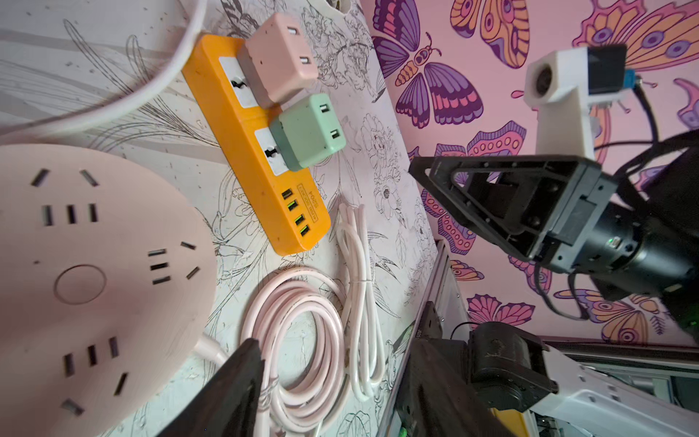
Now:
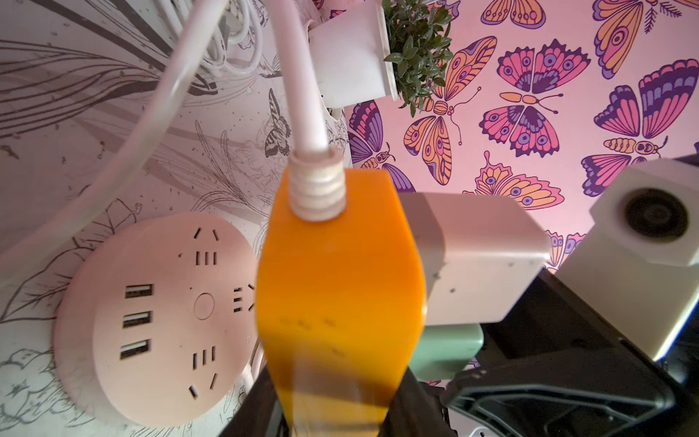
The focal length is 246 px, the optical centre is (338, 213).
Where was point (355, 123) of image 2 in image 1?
[381, 21]
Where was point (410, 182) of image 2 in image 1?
[466, 80]
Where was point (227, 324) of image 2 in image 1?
[140, 302]
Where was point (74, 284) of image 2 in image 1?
out of view
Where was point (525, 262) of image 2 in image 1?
moved
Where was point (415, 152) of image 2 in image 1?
[469, 32]
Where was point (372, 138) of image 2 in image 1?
[406, 34]
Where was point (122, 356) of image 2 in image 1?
out of view
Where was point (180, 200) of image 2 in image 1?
[58, 140]
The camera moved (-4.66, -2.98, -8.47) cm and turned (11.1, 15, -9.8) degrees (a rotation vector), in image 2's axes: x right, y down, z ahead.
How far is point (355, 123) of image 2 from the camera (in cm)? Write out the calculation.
Same point in image 1: (381, 21)
Lens distortion: small, but non-square pixels can throw off triangulation
Estimated depth ≈ 66.8 cm
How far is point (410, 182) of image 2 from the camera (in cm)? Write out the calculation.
Same point in image 1: (466, 80)
Lens distortion: small, but non-square pixels can throw off triangulation
Estimated depth ≈ 64.3 cm
